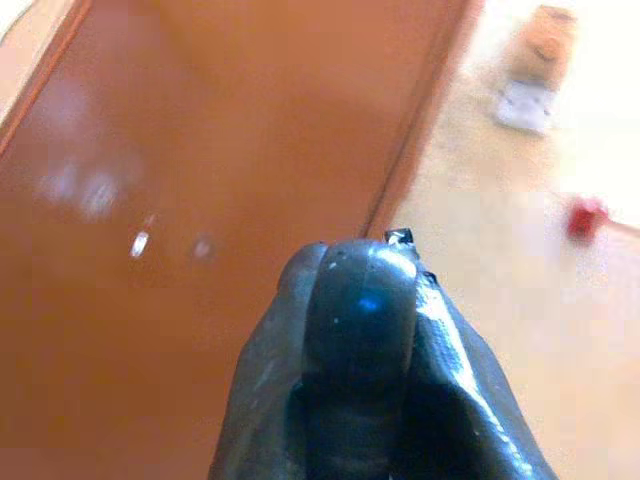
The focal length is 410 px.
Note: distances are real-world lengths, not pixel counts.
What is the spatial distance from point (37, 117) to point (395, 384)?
1096 millimetres

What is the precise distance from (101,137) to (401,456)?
0.982 meters

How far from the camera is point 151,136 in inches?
33.86

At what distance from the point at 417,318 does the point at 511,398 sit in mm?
18

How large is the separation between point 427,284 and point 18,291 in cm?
101.1

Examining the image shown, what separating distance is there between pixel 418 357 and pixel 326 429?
0.017m

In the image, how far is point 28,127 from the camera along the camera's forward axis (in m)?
0.892

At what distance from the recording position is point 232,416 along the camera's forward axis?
2.40 inches

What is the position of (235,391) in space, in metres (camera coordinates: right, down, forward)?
(-0.014, 0.025, 0.065)

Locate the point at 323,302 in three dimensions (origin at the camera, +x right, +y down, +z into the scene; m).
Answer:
(0.000, 0.010, 0.060)

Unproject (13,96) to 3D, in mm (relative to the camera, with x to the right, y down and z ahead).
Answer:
(-687, -300, 885)

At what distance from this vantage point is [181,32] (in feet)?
2.920

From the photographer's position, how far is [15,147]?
34.92 inches

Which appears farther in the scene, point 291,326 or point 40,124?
point 40,124

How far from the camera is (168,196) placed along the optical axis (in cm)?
83.7

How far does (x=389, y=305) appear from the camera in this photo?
5.8 centimetres

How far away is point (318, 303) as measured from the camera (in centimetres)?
6.0

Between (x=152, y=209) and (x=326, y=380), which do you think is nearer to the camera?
(x=326, y=380)

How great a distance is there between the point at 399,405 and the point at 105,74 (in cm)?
104.5

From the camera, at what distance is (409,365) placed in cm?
6.0

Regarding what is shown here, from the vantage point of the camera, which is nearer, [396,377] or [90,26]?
[396,377]
